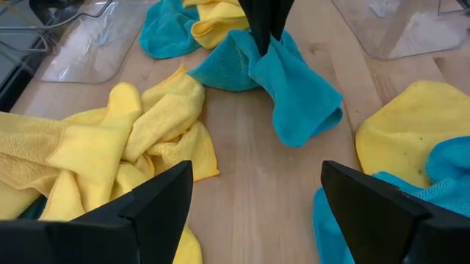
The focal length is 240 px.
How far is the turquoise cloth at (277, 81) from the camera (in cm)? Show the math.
Actual size ≈ 16.5 cm
Edge pixels: (222, 42), (336, 124)
Size in pixels = √((336 - 222)² + (124 - 42)²) = 140 px
Distance = focal length · actual size / size in pixels = 240 · 16.5 / 140 = 28.3 cm
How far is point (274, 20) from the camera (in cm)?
23.1
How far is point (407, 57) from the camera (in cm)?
34.5
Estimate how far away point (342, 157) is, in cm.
27.1
